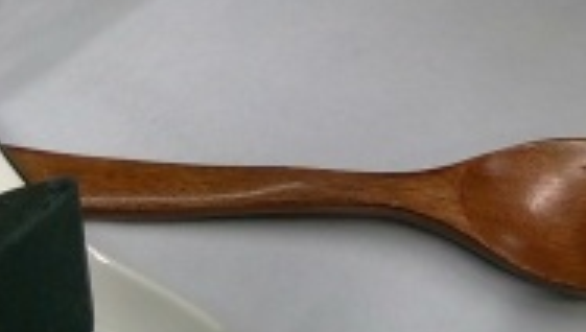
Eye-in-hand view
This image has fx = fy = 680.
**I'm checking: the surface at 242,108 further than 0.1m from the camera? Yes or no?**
yes

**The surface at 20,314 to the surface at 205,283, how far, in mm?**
I get 71mm.

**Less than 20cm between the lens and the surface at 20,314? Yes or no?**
yes

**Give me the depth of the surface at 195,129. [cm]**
About 17.3cm.

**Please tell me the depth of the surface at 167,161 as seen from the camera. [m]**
0.167m, roughly.

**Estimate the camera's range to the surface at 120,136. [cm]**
Somewhere near 17.1cm.

